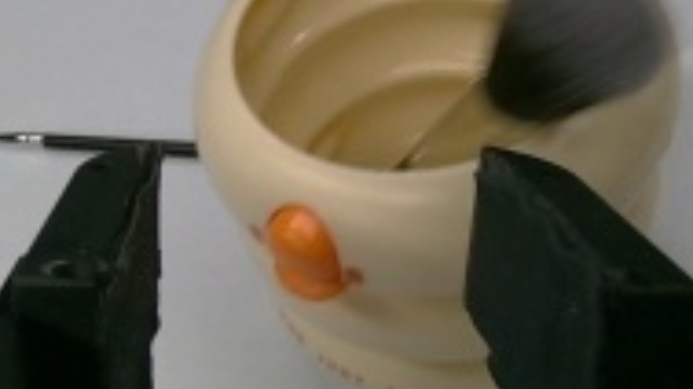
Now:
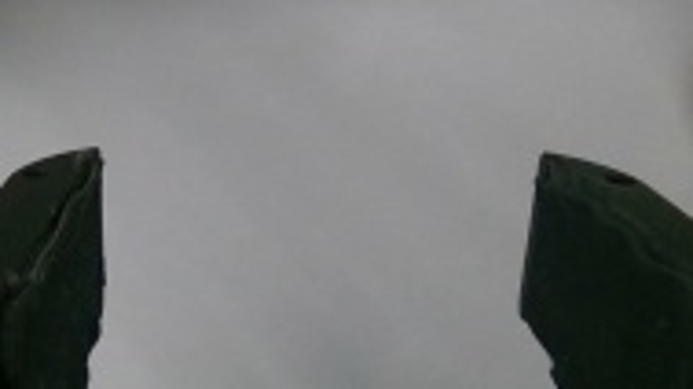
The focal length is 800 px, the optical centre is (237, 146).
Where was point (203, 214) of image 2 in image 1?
out of view
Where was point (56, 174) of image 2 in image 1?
on the gripper
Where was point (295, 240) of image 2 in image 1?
out of view
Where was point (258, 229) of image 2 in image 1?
out of view
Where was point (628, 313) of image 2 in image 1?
on the gripper
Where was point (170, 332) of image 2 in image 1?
out of view
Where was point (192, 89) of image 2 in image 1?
out of view
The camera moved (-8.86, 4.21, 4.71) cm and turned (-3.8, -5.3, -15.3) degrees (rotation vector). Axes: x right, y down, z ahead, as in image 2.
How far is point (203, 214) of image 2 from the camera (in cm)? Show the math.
In image 1: out of view, so can't triangulate
Depth by eye: about 21.2 cm
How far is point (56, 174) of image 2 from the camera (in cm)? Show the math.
In image 1: it moves with the camera, so can't triangulate
Depth by eye: about 9.2 cm
